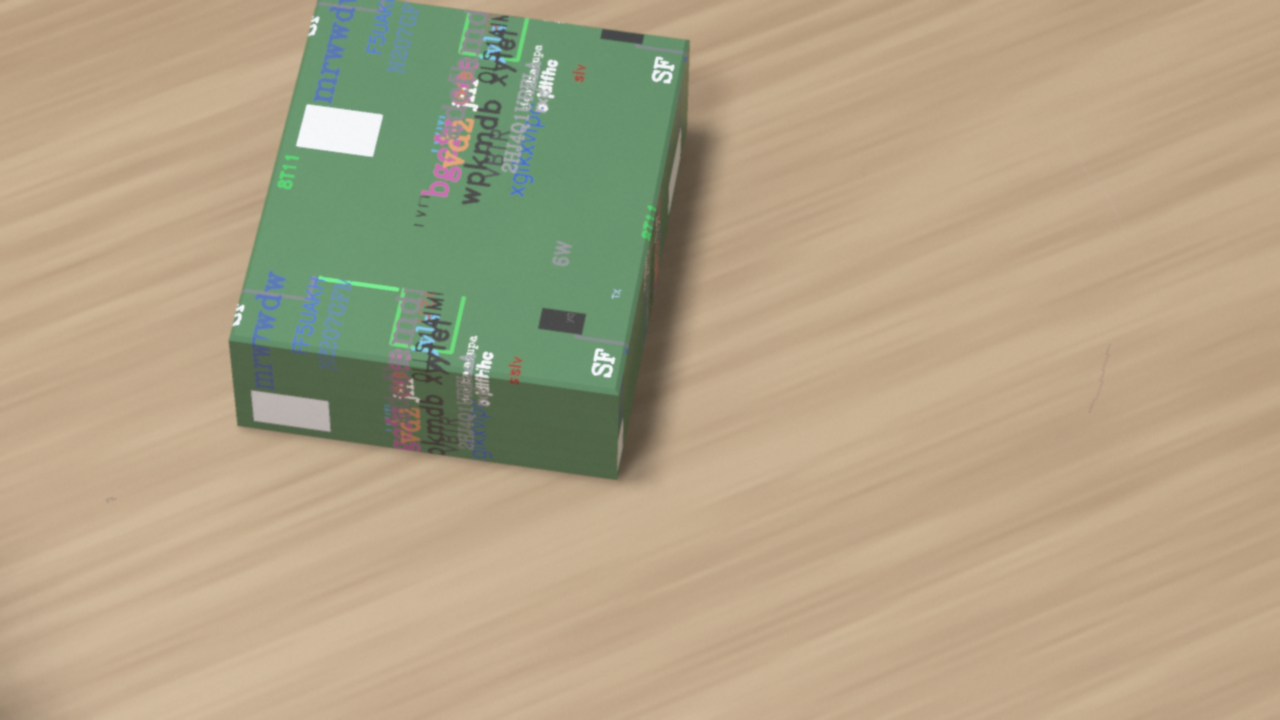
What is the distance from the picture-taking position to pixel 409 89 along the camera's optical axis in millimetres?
884

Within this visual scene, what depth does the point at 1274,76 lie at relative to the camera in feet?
3.037

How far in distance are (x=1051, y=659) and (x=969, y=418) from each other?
5.4 cm

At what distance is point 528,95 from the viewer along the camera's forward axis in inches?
34.79

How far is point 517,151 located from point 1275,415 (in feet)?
0.490

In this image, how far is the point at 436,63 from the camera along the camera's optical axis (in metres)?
0.888

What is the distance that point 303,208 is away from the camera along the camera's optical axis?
0.868 metres

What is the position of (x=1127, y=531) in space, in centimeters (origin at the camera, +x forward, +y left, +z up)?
(86.5, -8.9, -3.1)

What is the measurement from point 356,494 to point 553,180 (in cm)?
6.8

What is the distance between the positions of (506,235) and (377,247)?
24 mm

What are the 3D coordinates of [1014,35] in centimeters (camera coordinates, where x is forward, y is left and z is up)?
(93.1, -7.4, 6.4)

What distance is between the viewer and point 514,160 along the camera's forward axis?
875 mm

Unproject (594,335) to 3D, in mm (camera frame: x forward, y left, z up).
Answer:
(852, 8, 4)

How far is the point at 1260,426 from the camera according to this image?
0.878 meters

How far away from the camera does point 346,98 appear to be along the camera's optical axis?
2.896 ft

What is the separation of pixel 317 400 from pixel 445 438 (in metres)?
0.025

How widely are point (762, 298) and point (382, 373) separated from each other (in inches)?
3.23

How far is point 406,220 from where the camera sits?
34.12 inches
